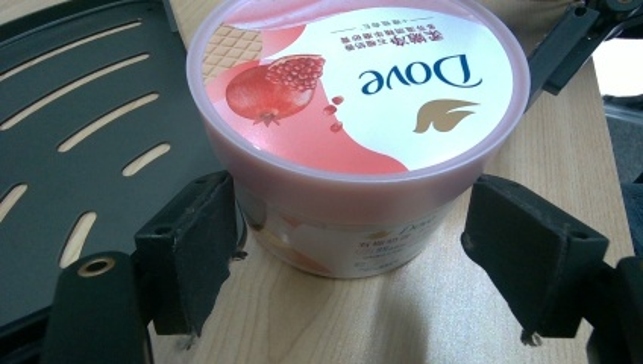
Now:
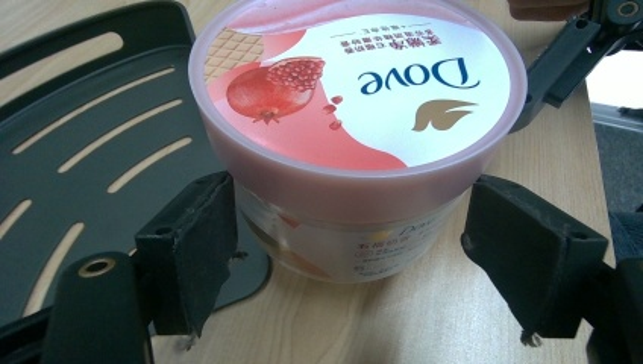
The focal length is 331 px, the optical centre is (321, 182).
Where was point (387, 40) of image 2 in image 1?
moved
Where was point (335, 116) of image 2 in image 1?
moved
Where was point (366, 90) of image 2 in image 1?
moved
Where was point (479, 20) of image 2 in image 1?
moved
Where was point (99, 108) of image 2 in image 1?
[52, 62]
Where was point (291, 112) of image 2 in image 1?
moved
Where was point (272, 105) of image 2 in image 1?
moved
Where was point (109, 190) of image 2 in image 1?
[61, 149]
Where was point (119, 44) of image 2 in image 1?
out of view
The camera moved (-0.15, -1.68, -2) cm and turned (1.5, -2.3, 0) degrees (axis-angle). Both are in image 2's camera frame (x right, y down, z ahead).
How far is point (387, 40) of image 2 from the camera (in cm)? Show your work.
Same point in image 1: it moved, so can't triangulate
Depth ≈ 8.6 cm
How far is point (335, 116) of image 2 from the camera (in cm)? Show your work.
Same point in image 1: it moved, so can't triangulate
Depth ≈ 7.4 cm
